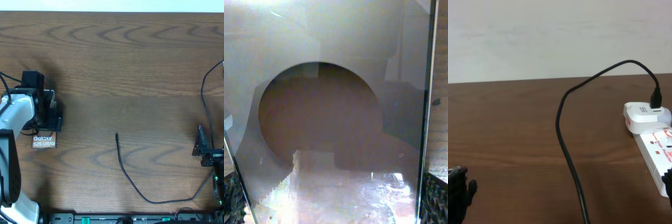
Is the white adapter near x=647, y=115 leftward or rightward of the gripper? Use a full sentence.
From the hand's current position, the white adapter near x=647, y=115 is to the right.

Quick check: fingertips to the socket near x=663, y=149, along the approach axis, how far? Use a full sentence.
Looking down the gripper's axis, the fingertips are behind the socket near x=663, y=149 by 18.0 centimetres.

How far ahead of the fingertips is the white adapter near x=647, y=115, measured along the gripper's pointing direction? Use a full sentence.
In the gripper's forward direction, the gap from the tips to the white adapter near x=647, y=115 measures 22.3 centimetres.

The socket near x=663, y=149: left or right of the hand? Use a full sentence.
Compared with the jaws, the socket near x=663, y=149 is off to the right.

